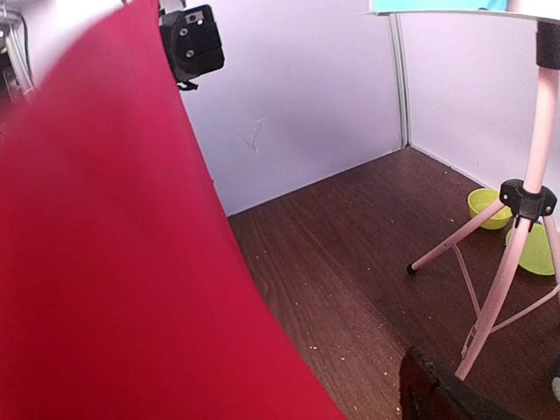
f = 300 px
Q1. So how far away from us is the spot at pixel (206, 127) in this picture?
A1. 74.1 cm

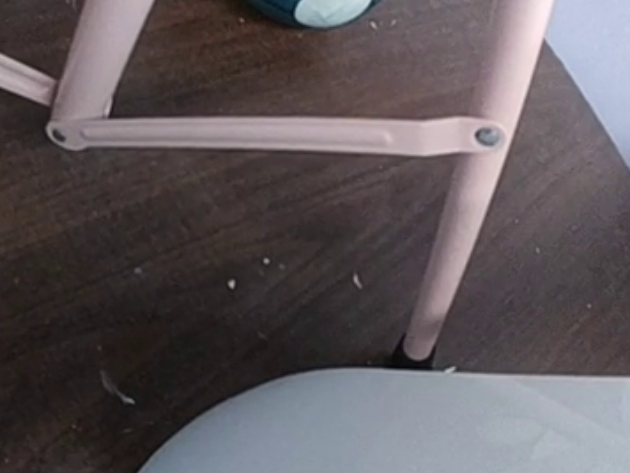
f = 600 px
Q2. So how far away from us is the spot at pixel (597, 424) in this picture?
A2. 10.5 cm

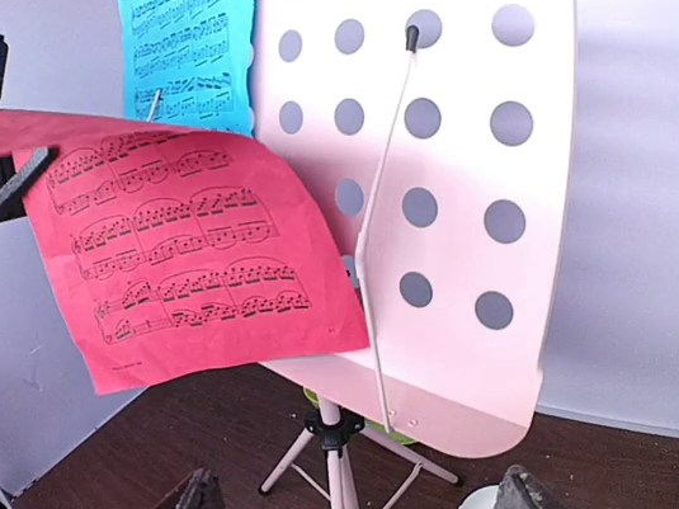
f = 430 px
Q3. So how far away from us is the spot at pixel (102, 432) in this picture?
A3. 77.7 cm

